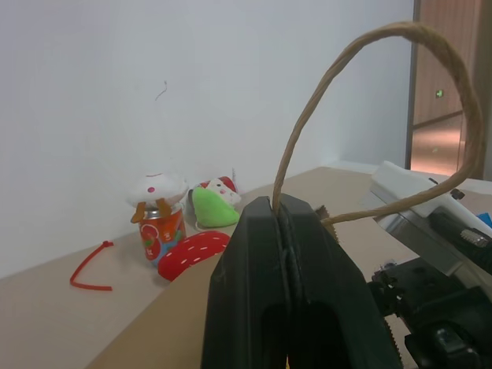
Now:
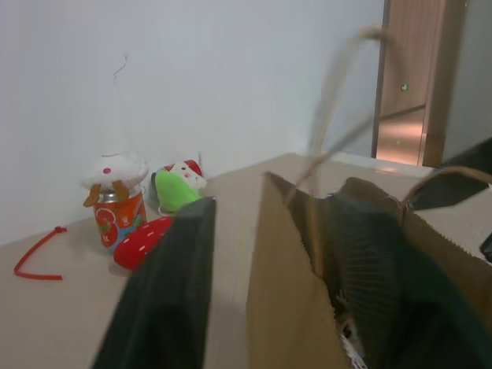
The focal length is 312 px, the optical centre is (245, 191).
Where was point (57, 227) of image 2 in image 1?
[104, 242]
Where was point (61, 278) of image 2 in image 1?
[111, 289]
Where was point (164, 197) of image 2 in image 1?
[200, 212]
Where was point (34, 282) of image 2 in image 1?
[87, 292]
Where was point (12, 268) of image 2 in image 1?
[68, 279]
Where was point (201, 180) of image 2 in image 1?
[236, 196]
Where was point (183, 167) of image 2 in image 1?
[219, 184]
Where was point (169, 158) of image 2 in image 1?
[205, 175]
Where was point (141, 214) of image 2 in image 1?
[181, 229]
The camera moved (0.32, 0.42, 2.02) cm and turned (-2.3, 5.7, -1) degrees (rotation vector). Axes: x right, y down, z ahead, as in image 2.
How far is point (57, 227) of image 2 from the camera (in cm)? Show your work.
In image 1: (104, 242)
Lens distortion: small
With the camera's turn undone = (104, 242) rotated by (2.3, -5.7, 1) degrees = (65, 229)
Shift in x = 65 - 57 = 8 px, too small to triangulate
Depth by eye: about 46.9 cm
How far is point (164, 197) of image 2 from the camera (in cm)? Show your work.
In image 1: (200, 212)
Lens distortion: small
With the camera's turn undone = (200, 212) rotated by (2.3, -5.7, 1) degrees = (168, 199)
Shift in x = 168 - 164 = 4 px, too small to triangulate
Depth by eye: about 49.3 cm
